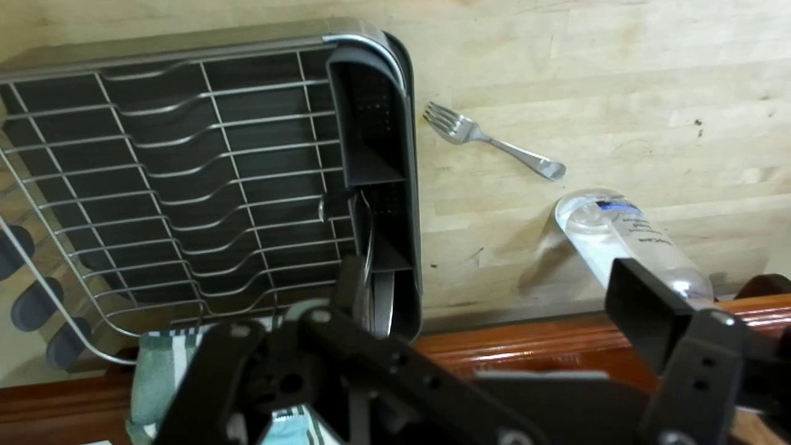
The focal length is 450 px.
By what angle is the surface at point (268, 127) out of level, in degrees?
3°

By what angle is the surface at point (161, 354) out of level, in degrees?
40°

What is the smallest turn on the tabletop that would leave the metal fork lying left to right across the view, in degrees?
24°

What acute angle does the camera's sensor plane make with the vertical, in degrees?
56°

